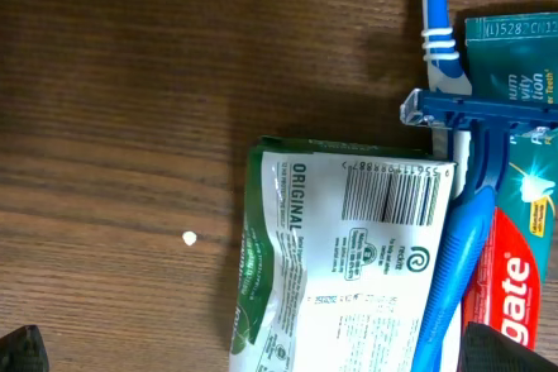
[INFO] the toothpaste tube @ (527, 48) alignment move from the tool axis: Right by 8.2 cm / up by 6.2 cm.
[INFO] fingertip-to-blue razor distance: 8.8 cm.
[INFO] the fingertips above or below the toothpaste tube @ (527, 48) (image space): Below.
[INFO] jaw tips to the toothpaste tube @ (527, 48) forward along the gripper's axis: 5.5 cm.
